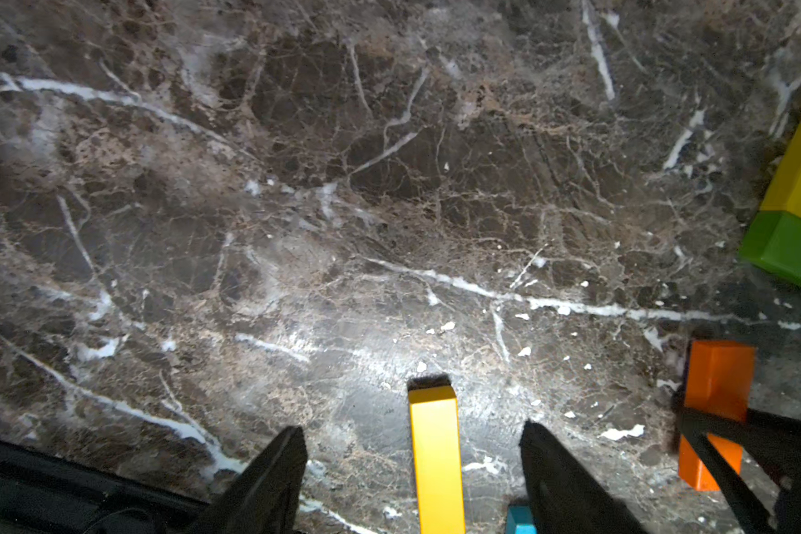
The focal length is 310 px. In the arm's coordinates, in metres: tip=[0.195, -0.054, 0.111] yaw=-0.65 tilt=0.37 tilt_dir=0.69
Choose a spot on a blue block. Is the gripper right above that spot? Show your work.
Blue block: at (517, 511)
Spot straight below the gripper: (395, 331)
Offset right in the image ≈ 0.083 m
Offset up in the image ≈ -0.122 m
Image right, in the arm's axes = (cos(yaw), sin(yaw)) = (cos(-0.65), sin(-0.65)) = (0.796, -0.605)
Image up, in the arm's axes = (-sin(yaw), cos(yaw)) = (0.605, 0.796)
Move = offset right * image right + offset up * image up = 0.083 * (0.796, -0.605) + (-0.122) * (0.605, 0.796) = (-0.008, -0.147) m
New position = tip + move = (0.195, -0.054) + (-0.008, -0.147) = (0.187, -0.201) m
Length of the move = sqrt((-0.008)^2 + (-0.147)^2) = 0.147 m
Lined up (within 0.02 m)? 0.147 >= 0.02, so no
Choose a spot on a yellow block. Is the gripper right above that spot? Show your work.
Yellow block: at (432, 403)
Spot straight below the gripper: (395, 331)
Offset right in the image ≈ 0.022 m
Offset up in the image ≈ -0.039 m
Image right, in the arm's axes = (cos(yaw), sin(yaw)) = (cos(-0.65), sin(-0.65)) = (0.796, -0.605)
Image up, in the arm's axes = (-sin(yaw), cos(yaw)) = (0.605, 0.796)
Move = offset right * image right + offset up * image up = 0.022 * (0.796, -0.605) + (-0.039) * (0.605, 0.796) = (-0.006, -0.044) m
New position = tip + move = (0.195, -0.054) + (-0.006, -0.044) = (0.189, -0.098) m
Length of the move = sqrt((-0.006)^2 + (-0.044)^2) = 0.044 m
Lined up (within 0.02 m)? 0.044 >= 0.02, so no
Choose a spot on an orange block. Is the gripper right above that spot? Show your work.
Orange block: at (723, 360)
Spot straight below the gripper: (395, 331)
Offset right in the image ≈ 0.202 m
Offset up in the image ≈ -0.017 m
Image right, in the arm's axes = (cos(yaw), sin(yaw)) = (cos(-0.65), sin(-0.65)) = (0.796, -0.605)
Image up, in the arm's axes = (-sin(yaw), cos(yaw)) = (0.605, 0.796)
Move = offset right * image right + offset up * image up = 0.202 * (0.796, -0.605) + (-0.017) * (0.605, 0.796) = (0.151, -0.136) m
New position = tip + move = (0.195, -0.054) + (0.151, -0.136) = (0.346, -0.190) m
Length of the move = sqrt(0.151^2 + (-0.136)^2) = 0.203 m
Lined up (within 0.02 m)? 0.203 >= 0.02, so no
